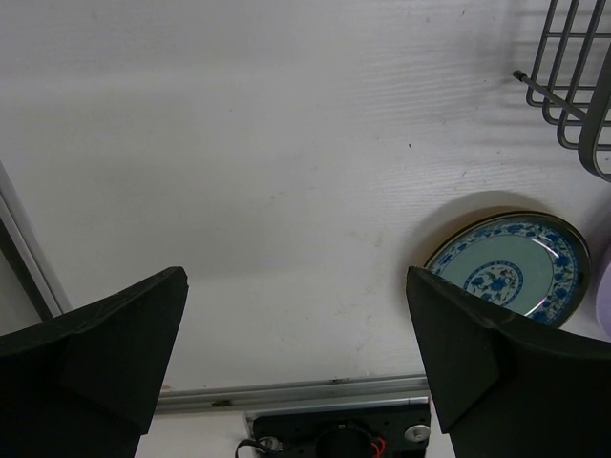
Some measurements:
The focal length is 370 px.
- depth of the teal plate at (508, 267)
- 12.6 inches
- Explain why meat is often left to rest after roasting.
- Resting lets the juices settle back through the meat, so less is lost when it is cut.
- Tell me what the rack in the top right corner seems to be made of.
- Metal wire, possibly coated
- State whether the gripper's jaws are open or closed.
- The gripper's jaws are open.
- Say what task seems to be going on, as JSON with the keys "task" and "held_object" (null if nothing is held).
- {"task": "moving a plate, possibly to or from the wire rack", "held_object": null}
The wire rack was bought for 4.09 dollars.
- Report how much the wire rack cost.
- 4.09 dollars
